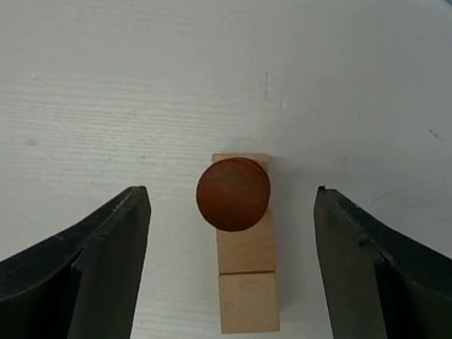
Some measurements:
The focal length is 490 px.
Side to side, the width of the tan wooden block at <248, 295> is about 2.9 cm.
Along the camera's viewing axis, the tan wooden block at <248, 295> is 24.4 cm out.
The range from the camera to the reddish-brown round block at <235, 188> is 19.2 cm.
